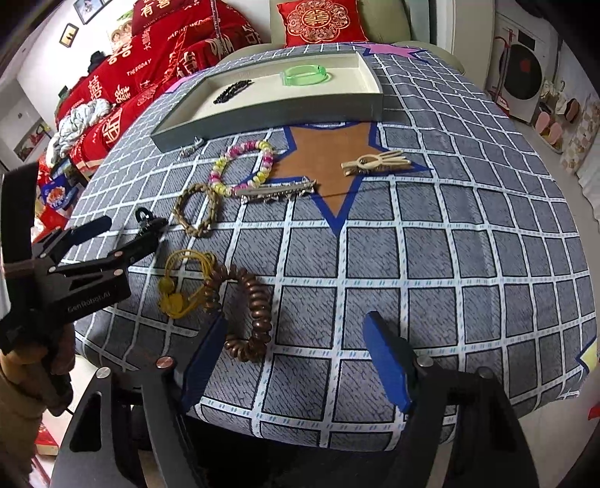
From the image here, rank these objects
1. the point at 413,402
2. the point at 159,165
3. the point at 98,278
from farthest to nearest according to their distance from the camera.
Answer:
the point at 159,165, the point at 98,278, the point at 413,402

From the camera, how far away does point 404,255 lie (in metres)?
0.139

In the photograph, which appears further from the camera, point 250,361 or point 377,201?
point 377,201

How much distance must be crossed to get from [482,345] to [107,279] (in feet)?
0.782

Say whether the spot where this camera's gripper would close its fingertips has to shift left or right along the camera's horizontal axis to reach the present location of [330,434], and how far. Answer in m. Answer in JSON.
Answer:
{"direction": "right", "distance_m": 0.019}

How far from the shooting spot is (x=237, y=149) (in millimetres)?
217

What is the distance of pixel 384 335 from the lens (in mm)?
92

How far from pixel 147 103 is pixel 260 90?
118.9cm

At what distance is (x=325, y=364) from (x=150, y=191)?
262 millimetres

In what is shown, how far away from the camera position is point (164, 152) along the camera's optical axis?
267mm

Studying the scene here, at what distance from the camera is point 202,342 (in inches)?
3.28

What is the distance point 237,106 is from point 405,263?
0.303m

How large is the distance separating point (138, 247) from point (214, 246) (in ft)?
0.218

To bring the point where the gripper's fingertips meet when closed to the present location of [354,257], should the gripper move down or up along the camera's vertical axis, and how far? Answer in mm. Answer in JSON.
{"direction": "up", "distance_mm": 36}

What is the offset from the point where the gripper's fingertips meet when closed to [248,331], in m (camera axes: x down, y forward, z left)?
(0.011, 0.010, 0.030)

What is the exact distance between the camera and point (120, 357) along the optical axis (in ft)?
0.471

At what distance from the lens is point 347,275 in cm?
14.2

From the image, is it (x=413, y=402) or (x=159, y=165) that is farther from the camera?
(x=159, y=165)

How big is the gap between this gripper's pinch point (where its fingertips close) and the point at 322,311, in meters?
0.018

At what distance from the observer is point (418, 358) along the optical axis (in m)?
0.073

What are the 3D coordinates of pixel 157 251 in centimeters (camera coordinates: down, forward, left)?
(-0.5, 18.4, 12.4)

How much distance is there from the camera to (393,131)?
19.5 cm

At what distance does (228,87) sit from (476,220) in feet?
1.330

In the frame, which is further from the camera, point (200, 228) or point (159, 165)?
point (159, 165)

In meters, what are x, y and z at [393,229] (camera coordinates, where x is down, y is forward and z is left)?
(-0.019, 0.149, -0.069)

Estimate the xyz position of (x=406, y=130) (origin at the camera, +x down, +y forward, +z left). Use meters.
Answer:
(-0.131, 0.194, -0.117)

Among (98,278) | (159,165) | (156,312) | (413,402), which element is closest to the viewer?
(413,402)
